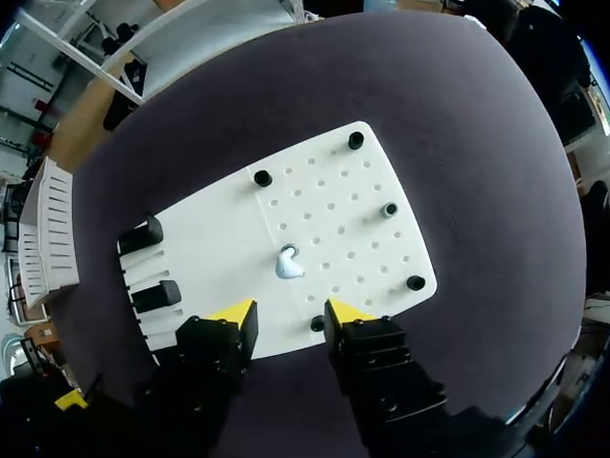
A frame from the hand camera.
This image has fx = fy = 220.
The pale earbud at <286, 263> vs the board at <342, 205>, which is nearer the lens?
pale earbud
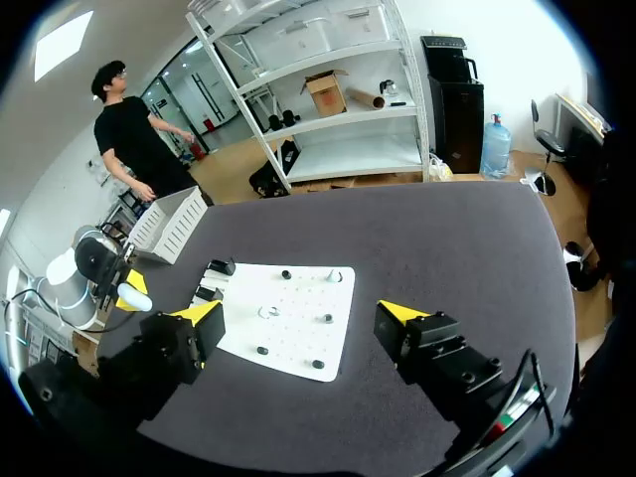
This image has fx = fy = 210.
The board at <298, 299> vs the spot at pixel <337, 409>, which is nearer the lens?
spot at pixel <337, 409>
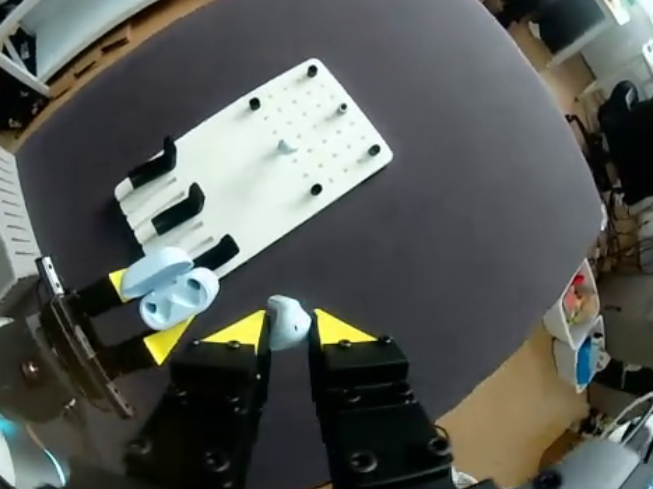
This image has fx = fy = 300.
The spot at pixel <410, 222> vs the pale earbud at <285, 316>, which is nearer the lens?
pale earbud at <285, 316>
